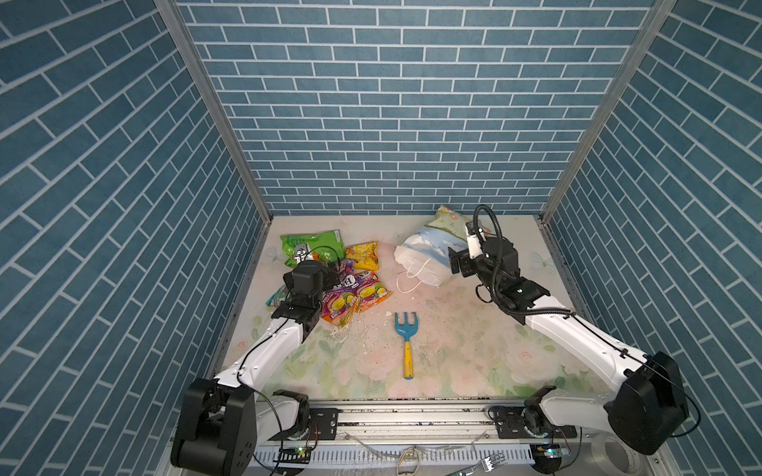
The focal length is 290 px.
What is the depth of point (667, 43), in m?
0.72
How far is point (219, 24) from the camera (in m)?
0.77
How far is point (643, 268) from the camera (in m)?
0.78
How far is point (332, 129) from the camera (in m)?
0.99
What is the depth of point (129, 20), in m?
0.64
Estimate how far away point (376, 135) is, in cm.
100.2
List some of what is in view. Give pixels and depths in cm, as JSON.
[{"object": "white slotted cable duct", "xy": [358, 455], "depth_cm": 71.4}, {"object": "metal fork", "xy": [492, 462], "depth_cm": 68.9}, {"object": "blue yellow toy rake", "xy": [407, 330], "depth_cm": 89.8}, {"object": "beige cord loop", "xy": [412, 473], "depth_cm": 66.8}]
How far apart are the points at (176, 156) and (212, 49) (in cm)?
31.8
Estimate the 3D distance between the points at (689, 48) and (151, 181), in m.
1.28
